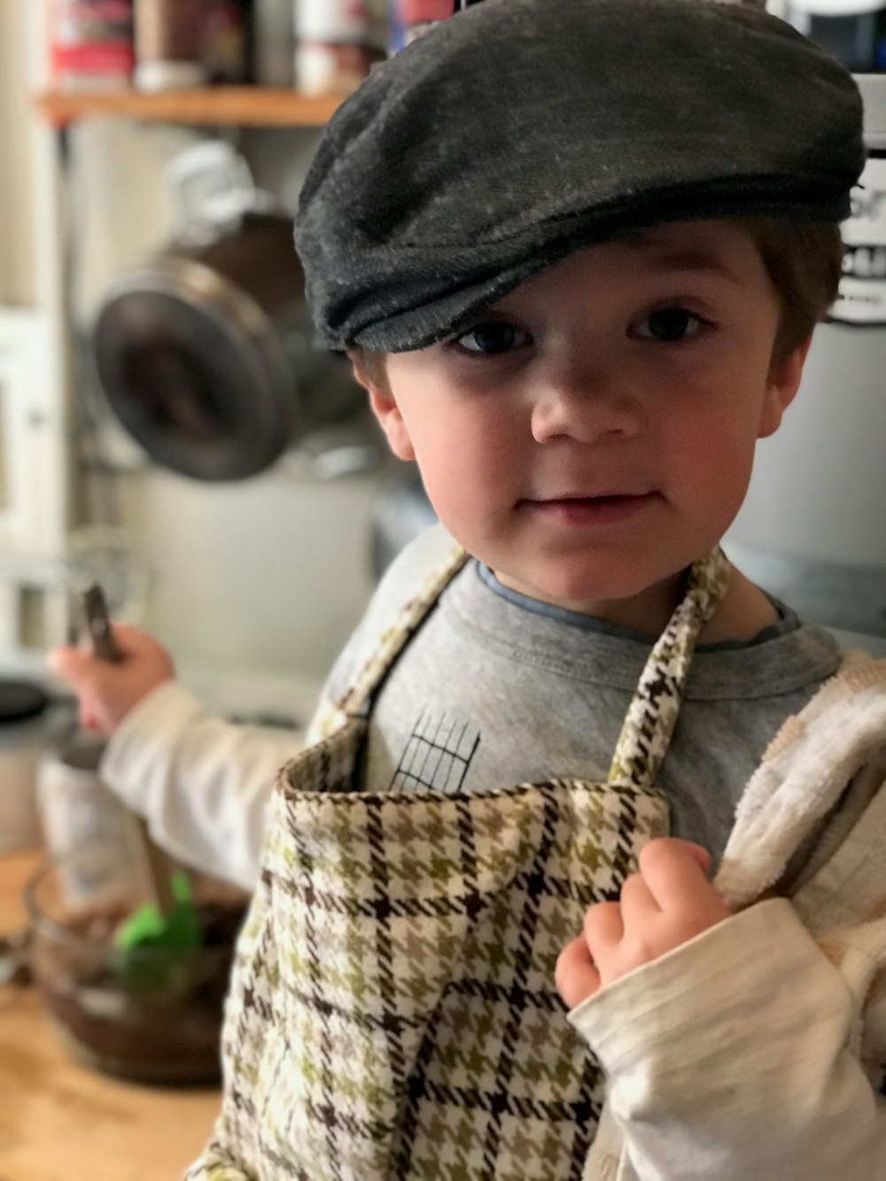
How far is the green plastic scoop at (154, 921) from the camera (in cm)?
93.2
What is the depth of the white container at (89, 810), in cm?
103.7
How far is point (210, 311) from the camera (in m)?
1.116
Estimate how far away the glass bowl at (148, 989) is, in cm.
91.5
